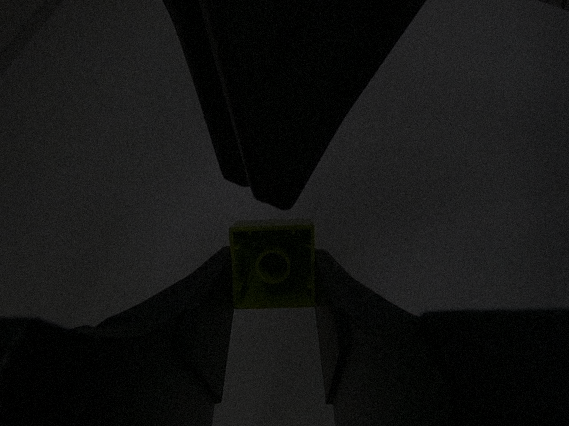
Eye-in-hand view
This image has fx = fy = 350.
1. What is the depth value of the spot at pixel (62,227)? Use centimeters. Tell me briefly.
Around 34.6 cm.
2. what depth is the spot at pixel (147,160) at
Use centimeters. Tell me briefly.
Close to 38.1 cm.
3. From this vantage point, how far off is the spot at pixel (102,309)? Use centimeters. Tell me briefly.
The camera is 32.5 cm from the spot at pixel (102,309).
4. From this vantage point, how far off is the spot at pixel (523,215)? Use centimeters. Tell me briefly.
Approximately 41.4 cm.
